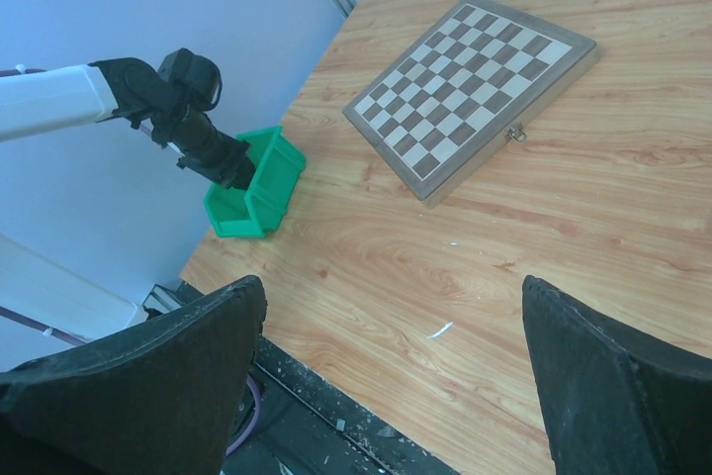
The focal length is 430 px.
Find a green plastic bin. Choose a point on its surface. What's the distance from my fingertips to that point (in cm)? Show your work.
Where the fingertips would meet: pixel (388, 286), depth ≈ 14.9 cm
Green plastic bin: pixel (238, 222), depth ≈ 67.8 cm
Ahead = object depth - fingertip depth = 67.8 - 14.9 = 52.9 cm
Right of the fingertips ≈ -26.0 cm
Down from the fingertips ≈ -3.9 cm
Distance = sqrt(ahead^2 + right^2 + down^2) = sqrt(52.9^2 + (-26.0)^2 + (-3.9)^2) = 59.1 cm
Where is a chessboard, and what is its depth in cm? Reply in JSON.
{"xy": [491, 63], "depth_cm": 58.5}
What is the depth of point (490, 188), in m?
0.518
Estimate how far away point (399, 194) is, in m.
0.593
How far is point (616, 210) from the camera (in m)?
0.426
